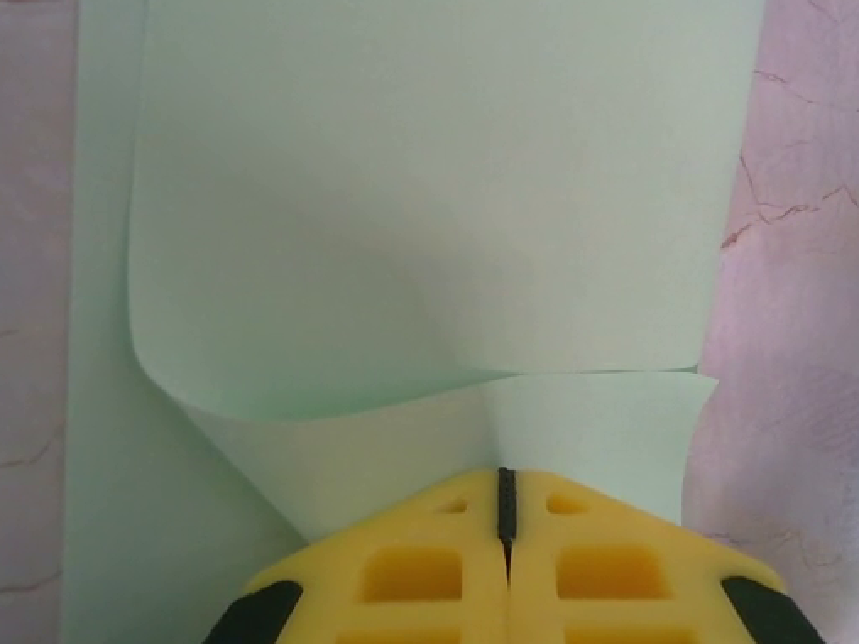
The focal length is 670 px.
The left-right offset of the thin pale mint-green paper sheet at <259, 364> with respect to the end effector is 2.6 cm left.
